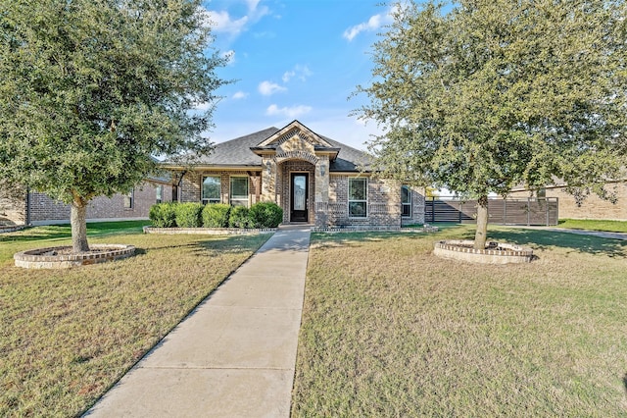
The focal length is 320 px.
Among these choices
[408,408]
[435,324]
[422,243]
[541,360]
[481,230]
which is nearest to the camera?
[408,408]

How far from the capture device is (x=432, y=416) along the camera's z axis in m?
2.42

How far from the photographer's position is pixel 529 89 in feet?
22.5

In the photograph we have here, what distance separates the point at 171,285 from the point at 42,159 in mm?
3608

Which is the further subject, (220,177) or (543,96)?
(220,177)

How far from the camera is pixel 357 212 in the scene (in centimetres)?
1619

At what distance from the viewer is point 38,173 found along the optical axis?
607cm

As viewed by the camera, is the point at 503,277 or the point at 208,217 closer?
the point at 503,277

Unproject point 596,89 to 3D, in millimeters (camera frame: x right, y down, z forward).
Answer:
(5585, -2352, 6258)

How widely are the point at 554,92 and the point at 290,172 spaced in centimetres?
1173

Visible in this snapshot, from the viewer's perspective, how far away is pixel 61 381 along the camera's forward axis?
278cm

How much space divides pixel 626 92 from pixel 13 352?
11.2 metres

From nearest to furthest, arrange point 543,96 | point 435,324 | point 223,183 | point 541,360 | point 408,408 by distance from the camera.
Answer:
1. point 408,408
2. point 541,360
3. point 435,324
4. point 543,96
5. point 223,183

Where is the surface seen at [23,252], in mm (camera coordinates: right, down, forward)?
(-6621, 994, 7219)

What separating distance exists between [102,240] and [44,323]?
760cm

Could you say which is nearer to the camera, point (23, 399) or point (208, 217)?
point (23, 399)

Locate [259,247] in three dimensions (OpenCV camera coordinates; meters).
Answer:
(-1.64, 1.16, 9.53)

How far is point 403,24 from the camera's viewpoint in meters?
8.09

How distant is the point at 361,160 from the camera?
1634 centimetres

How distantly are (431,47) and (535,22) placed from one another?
213 cm

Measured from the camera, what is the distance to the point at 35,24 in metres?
6.02

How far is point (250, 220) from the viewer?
13.2 metres

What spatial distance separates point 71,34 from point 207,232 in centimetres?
793
